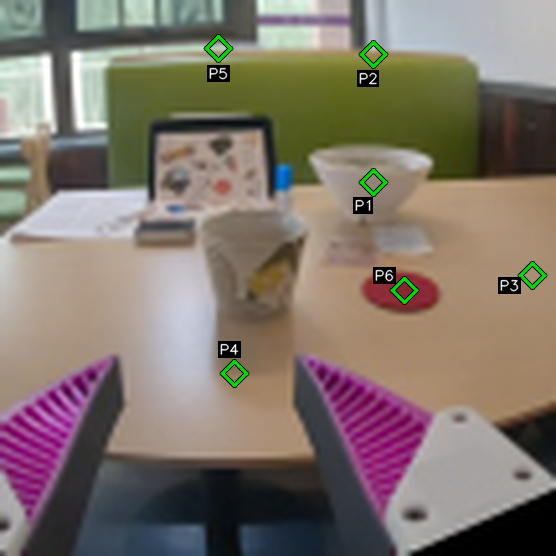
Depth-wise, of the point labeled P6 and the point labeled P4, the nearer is the point labeled P4.
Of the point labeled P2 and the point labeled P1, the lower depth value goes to the point labeled P1.
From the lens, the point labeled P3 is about 486 mm away.
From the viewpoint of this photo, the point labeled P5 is 2892 mm away.
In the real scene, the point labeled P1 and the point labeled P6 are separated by 211 mm, point to point.
